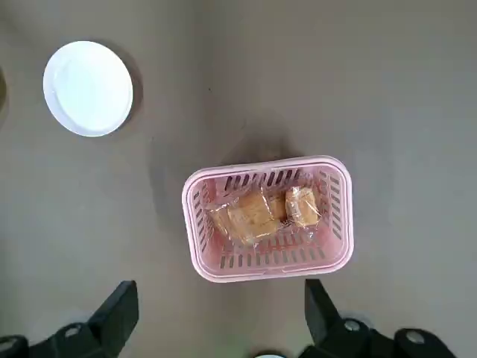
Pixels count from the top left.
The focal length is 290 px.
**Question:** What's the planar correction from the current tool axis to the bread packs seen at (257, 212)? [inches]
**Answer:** right: 1.5 inches, down: 1.6 inches

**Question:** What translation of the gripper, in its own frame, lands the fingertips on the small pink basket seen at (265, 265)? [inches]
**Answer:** right: 2.1 inches, down: 5.1 inches, forward: 12.9 inches

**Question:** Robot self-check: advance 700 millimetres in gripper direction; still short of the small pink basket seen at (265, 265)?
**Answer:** no

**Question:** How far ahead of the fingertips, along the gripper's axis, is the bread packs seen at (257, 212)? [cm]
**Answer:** 34.1 centimetres

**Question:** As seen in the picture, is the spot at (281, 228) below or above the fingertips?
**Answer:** above

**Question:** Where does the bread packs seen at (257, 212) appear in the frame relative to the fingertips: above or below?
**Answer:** above

